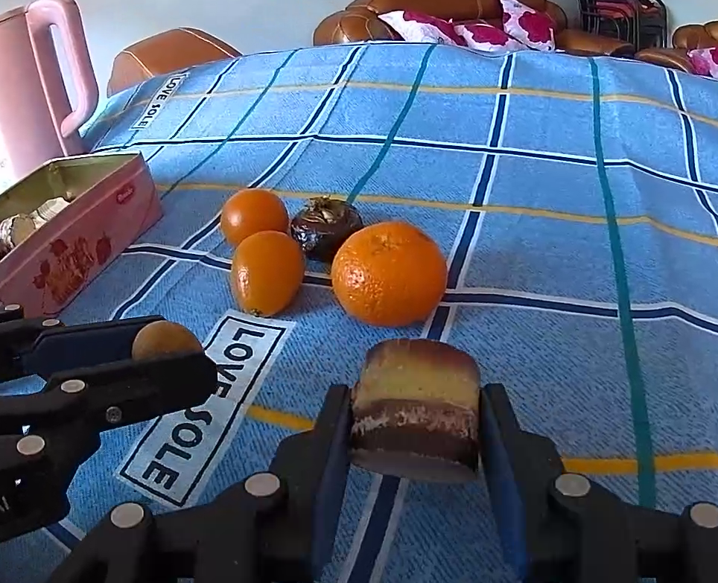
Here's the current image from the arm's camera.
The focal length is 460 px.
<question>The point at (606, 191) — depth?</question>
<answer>25.0 cm</answer>
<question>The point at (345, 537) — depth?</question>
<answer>12.1 cm</answer>
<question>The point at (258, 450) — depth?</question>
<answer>15.0 cm</answer>
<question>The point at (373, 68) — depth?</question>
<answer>39.5 cm</answer>
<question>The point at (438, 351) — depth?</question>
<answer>11.0 cm</answer>
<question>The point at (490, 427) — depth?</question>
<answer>9.6 cm</answer>
